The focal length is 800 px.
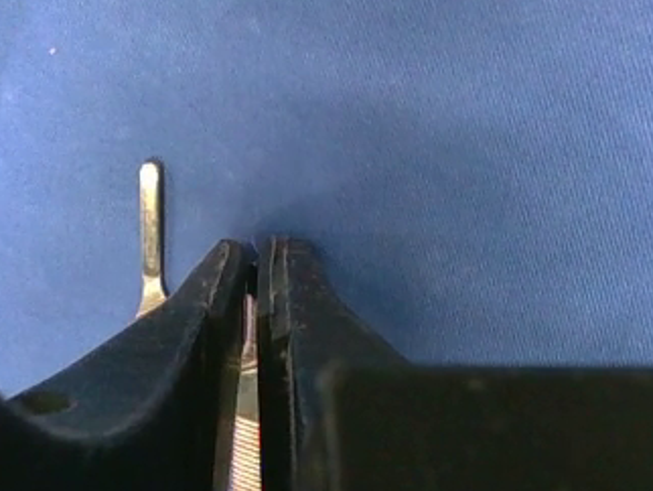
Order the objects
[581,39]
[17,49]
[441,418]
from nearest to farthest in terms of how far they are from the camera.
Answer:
1. [441,418]
2. [581,39]
3. [17,49]

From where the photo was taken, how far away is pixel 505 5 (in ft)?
0.396

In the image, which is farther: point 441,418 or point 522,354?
point 522,354

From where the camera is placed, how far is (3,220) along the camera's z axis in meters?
0.157

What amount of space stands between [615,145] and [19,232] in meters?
0.112

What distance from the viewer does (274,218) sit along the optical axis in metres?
0.145

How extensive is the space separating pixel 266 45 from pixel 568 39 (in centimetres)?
4.8

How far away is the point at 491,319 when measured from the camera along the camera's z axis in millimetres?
144

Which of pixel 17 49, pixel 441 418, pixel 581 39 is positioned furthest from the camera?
pixel 17 49

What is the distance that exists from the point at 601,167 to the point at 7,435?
4.29 inches

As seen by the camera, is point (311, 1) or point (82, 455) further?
point (311, 1)

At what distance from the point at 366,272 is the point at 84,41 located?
0.065 m

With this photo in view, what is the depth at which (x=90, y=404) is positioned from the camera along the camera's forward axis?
0.073 metres

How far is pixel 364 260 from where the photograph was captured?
0.144 m

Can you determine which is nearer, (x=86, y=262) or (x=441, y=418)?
(x=441, y=418)

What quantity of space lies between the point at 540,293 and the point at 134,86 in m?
0.080

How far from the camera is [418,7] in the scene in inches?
4.86

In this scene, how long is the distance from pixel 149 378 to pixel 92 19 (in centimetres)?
7.9

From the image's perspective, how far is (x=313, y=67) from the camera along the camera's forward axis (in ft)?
0.431

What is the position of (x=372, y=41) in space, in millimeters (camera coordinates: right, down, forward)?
(7, -33, 127)

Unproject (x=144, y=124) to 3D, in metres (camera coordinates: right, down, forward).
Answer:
(-0.033, -0.022, 0.142)

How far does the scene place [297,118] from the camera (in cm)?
13.6

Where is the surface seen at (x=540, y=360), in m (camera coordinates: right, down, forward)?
(0.038, 0.020, 0.145)
